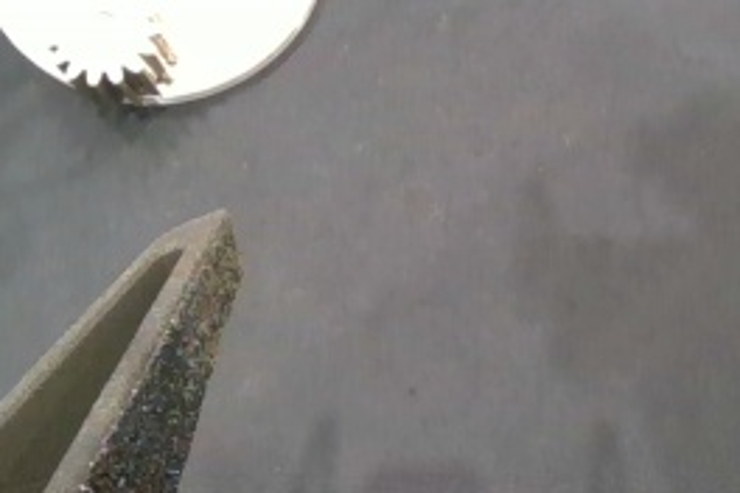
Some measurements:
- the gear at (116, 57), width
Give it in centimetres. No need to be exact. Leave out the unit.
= 4
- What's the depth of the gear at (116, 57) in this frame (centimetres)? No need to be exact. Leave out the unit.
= 35
